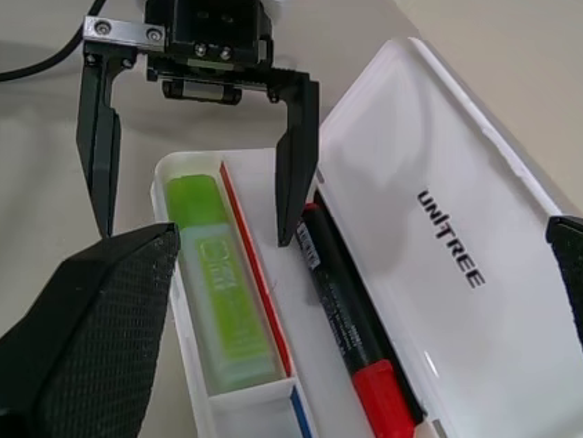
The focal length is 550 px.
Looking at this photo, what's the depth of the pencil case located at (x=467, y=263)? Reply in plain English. Approximately 8.8 in.
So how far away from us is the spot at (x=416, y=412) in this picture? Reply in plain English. Depth: 8.8 in.
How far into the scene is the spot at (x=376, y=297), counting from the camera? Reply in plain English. Somewhere near 10.3 in.
